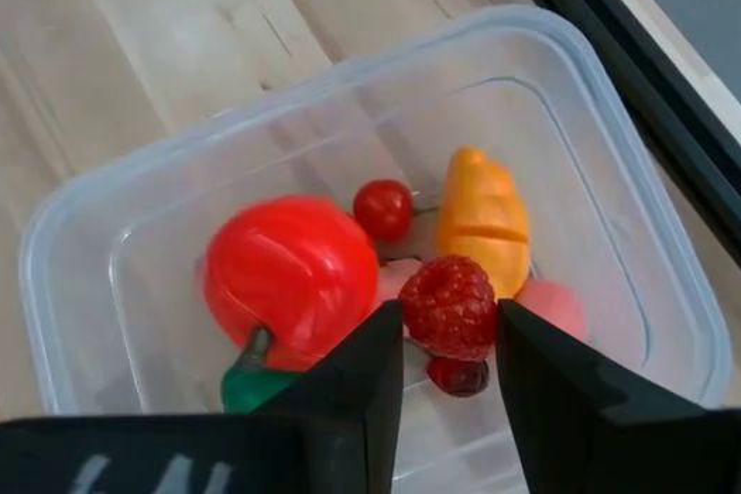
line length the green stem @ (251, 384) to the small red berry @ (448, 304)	9cm.
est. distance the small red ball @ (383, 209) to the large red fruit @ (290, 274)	6cm.
